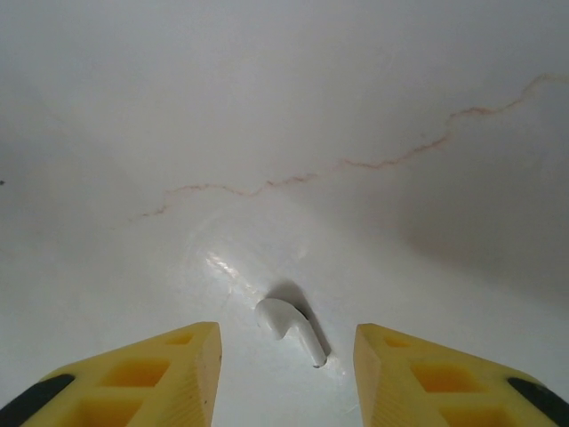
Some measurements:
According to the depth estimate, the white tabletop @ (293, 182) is 12.4 cm from the camera.
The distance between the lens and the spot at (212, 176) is 13.5 cm.
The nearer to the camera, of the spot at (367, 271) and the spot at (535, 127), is the spot at (535, 127).
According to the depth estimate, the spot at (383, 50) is 10.5 cm from the camera.
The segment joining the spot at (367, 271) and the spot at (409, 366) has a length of 5.4 cm.
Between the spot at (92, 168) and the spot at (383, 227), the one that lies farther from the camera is the spot at (92, 168).
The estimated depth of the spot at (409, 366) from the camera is 6.8 cm.
